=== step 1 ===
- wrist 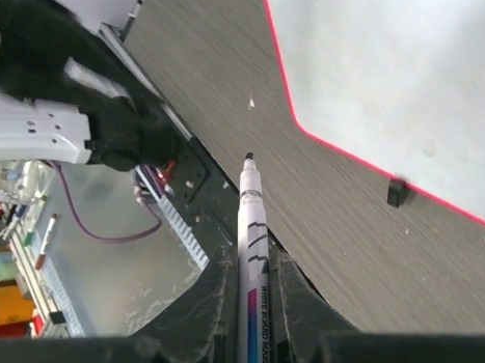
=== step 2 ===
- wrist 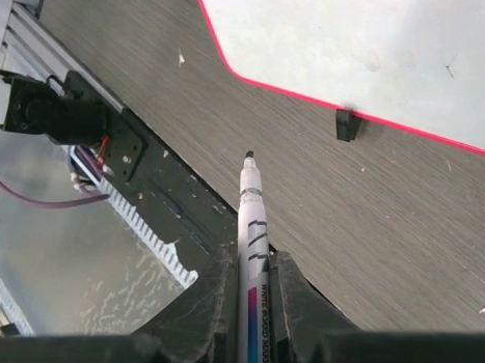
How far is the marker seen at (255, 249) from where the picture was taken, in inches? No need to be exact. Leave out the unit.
6

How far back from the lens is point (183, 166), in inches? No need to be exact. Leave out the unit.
22

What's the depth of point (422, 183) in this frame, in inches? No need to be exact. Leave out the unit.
15

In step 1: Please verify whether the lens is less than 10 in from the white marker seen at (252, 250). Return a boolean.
true

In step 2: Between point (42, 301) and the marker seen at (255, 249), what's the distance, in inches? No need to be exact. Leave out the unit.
30

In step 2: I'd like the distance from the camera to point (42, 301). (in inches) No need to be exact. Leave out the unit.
31

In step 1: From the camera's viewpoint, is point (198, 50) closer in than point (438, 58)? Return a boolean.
false

